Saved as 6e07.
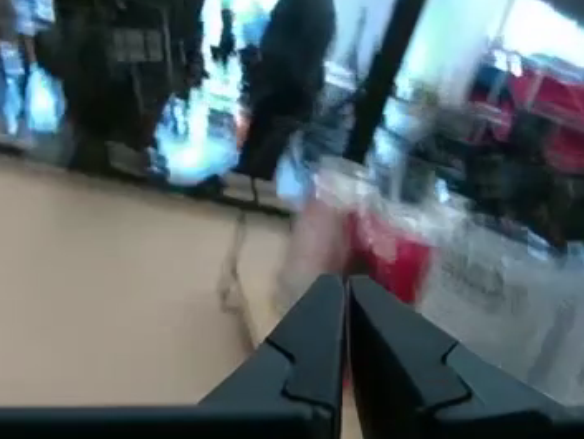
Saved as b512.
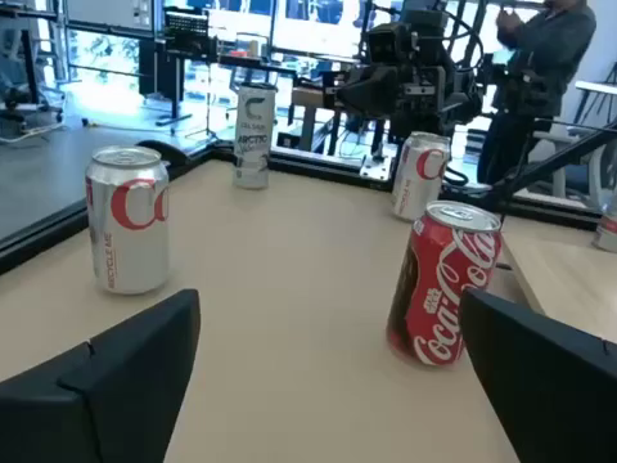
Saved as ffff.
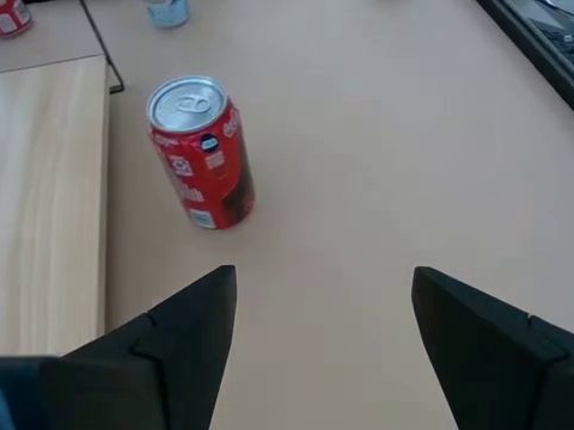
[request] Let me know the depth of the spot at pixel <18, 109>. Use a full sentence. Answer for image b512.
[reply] The spot at pixel <18, 109> is at a depth of 143.4 in.
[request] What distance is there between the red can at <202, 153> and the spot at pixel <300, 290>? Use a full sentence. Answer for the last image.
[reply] distance from the red can at <202, 153> to the spot at pixel <300, 290> is roughly 5.1 in
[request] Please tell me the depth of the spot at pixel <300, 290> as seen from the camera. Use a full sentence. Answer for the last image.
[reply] Measured from the camera, the spot at pixel <300, 290> is 12.0 in away.
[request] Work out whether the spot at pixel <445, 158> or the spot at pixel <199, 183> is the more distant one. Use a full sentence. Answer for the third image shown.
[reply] Ranking the spot at pixel <445, 158> and the spot at pixel <199, 183> by depth, the farther comes out as the spot at pixel <445, 158>.
